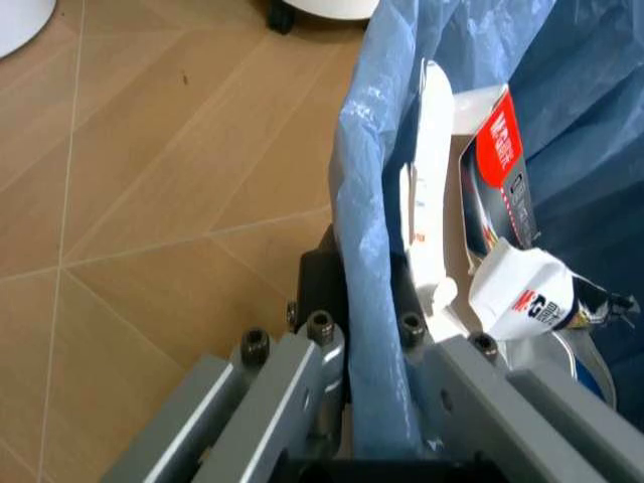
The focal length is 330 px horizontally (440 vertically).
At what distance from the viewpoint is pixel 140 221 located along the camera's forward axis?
1.642 feet

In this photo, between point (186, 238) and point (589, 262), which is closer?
point (589, 262)

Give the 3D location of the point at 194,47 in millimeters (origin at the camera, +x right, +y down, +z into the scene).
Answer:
(-261, -306, 677)

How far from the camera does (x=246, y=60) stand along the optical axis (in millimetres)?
681

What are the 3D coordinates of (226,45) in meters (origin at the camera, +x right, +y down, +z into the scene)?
(-0.198, -0.316, 0.693)

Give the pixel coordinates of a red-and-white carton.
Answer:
[493,171]

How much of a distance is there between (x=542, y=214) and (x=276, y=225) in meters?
0.39

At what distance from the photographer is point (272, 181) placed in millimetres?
565

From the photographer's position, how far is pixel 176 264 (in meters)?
0.48

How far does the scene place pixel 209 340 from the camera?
0.44m

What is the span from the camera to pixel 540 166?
0.630 ft

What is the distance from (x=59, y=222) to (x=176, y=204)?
165 mm

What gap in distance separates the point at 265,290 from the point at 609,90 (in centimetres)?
40.8

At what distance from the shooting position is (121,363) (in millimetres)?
418

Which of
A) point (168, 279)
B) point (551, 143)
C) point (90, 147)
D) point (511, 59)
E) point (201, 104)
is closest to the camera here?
point (511, 59)

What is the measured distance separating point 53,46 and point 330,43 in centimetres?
55.3

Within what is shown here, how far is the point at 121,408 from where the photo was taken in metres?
0.40

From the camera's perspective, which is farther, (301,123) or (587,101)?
(301,123)
